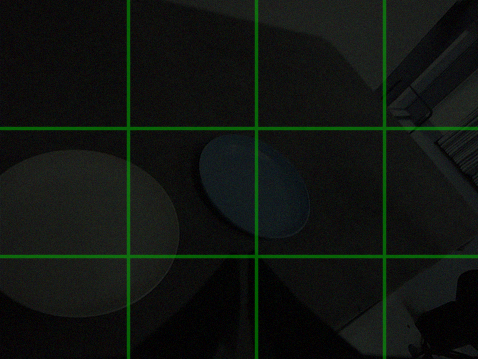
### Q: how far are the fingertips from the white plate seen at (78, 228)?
The gap is 0.323 metres.

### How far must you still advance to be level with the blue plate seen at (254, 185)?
0.414 metres forward.

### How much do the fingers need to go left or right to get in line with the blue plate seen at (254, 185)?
About 0.015 metres right.

